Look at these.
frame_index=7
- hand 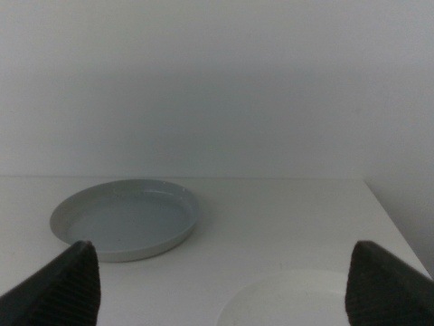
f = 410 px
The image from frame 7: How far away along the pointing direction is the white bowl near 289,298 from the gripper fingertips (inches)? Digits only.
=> 9.0
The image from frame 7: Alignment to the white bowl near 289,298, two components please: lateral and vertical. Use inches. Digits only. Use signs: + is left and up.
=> (-3.1, -7.3)
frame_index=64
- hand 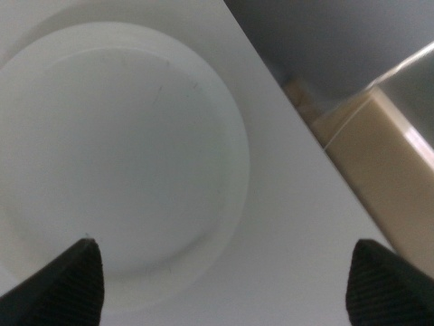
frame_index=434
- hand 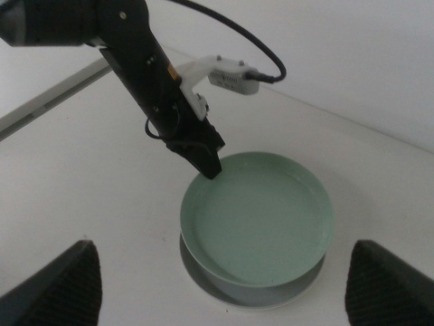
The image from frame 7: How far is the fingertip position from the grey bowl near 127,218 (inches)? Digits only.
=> 17.4
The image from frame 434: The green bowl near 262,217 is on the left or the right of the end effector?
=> right
